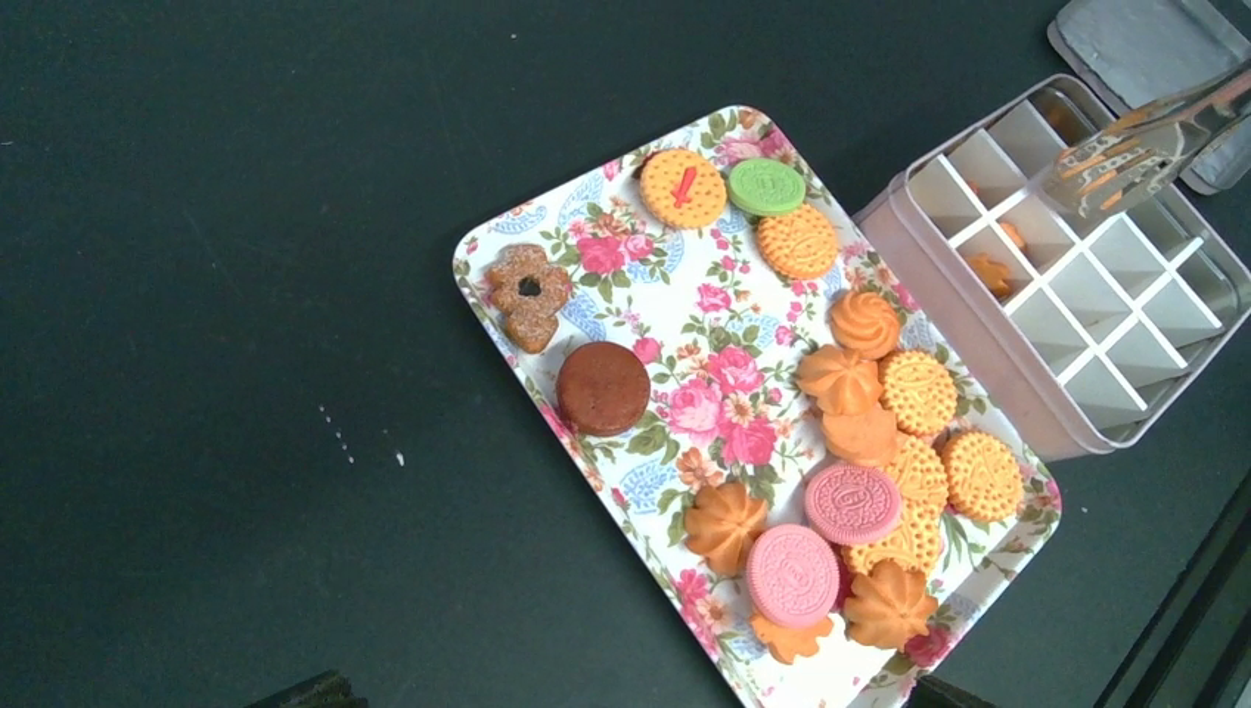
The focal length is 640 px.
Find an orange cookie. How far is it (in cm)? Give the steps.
Position in the image: (679, 180)
Opposite edges: (640, 188), (725, 188)
Size in pixels = 725 - 640 = 85 px
Actual size ≈ 4.8 cm
Depth = focal length * actual size / size in pixels = 640 * 4.8 / 85 = 36.1 cm
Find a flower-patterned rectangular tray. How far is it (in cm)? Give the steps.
Position in the image: (679, 294)
Opposite edges: (597, 168), (943, 656)
Size in pixels = sqrt((943 - 597)^2 + (656 - 168)^2) = 598 px
Actual size ≈ 29.5 cm
Depth = focal length * actual size / size in pixels = 640 * 29.5 / 598 = 31.6 cm
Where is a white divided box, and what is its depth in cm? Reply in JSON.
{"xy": [1114, 303], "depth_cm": 35.8}
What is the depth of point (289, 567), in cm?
26.1
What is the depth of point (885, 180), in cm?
40.7
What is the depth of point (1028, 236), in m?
0.37
